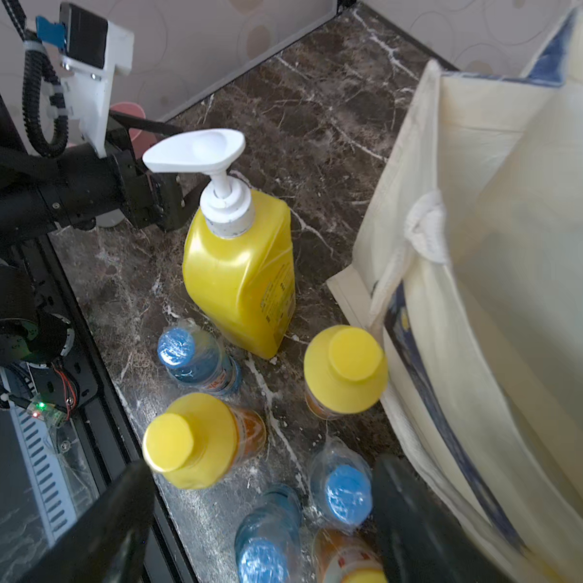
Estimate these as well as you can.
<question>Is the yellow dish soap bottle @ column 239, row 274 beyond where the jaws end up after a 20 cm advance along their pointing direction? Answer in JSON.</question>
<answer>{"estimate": false}</answer>
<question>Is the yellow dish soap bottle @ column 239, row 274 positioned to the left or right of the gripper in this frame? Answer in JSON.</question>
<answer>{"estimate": "left"}</answer>
